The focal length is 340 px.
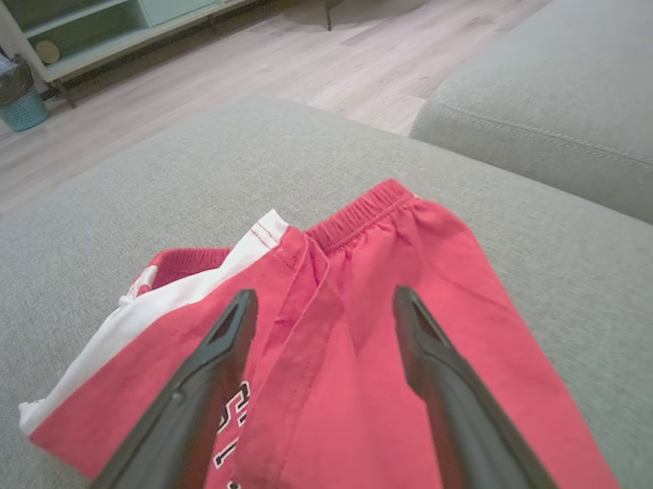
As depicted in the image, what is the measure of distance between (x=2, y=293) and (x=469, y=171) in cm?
41.1

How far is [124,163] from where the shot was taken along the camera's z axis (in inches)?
15.59

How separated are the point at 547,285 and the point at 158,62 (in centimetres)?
224.3

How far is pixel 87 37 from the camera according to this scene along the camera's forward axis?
1.685 meters

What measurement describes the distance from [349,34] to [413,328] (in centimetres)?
195.5

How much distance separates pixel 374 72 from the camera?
1377 millimetres

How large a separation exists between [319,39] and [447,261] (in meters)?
1.886

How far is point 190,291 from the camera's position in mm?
162

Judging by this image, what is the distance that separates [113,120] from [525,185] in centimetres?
164.9

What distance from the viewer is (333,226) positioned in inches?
7.26

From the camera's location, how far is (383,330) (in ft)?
0.547

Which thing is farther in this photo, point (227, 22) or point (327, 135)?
point (227, 22)

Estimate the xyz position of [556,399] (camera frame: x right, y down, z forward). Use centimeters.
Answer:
(9.5, 6.4, 13.4)

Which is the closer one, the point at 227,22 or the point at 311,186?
the point at 311,186

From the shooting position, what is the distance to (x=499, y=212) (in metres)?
0.248

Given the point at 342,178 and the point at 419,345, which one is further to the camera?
the point at 342,178

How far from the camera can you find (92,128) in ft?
4.647

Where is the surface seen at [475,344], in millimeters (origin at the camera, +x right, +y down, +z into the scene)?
(70, 47, 154)

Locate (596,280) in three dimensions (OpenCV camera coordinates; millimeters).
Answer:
(156, 21, 192)

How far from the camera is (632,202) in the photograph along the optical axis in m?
0.335

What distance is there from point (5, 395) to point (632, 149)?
56.3cm

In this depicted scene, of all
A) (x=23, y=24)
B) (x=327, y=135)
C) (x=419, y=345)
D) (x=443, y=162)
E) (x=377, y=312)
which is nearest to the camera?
(x=419, y=345)

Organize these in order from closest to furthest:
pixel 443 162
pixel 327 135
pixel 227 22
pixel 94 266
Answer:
pixel 94 266, pixel 443 162, pixel 327 135, pixel 227 22
